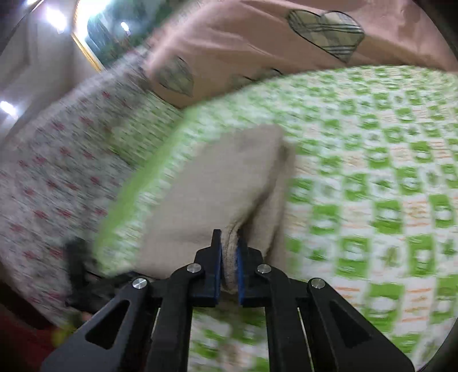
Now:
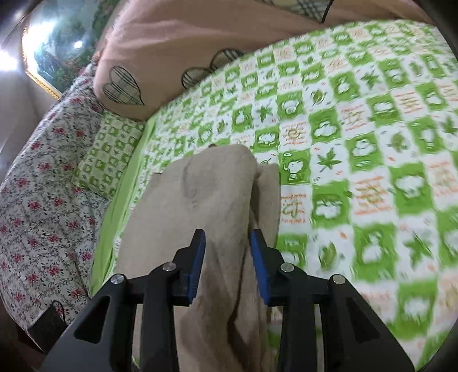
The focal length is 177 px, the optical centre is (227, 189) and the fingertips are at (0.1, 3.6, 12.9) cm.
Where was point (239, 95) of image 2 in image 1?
[278, 103]
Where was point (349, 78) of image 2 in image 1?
[351, 103]
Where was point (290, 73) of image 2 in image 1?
[315, 95]
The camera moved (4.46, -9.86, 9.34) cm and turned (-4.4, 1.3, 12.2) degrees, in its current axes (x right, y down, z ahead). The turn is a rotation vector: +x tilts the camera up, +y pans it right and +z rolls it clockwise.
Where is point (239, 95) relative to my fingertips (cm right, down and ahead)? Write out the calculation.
Same point in image 1: (278, 103)
Lens distortion: too large to triangulate
Depth ≈ 28.5 cm
Right of the camera ≈ 2.3 cm
Down from the camera ≈ -16.9 cm
Offset = (right, down, depth) - fingertips = (2.3, -16.9, 28.5) - (0.1, 3.6, 12.9) = (2.2, -20.5, 15.6) cm
Between the fingers? no
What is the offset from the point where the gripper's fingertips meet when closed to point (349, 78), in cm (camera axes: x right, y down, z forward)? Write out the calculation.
Same point in image 1: (351, 103)
Lens distortion: too large to triangulate
Depth ≈ 15.0 cm
Right of the camera ≈ 15.5 cm
Down from the camera ≈ -14.0 cm
Offset = (right, down, depth) - fingertips = (15.5, -14.0, 15.0) - (0.1, 3.6, 12.9) = (15.4, -17.6, 2.1) cm
Between the fingers? no
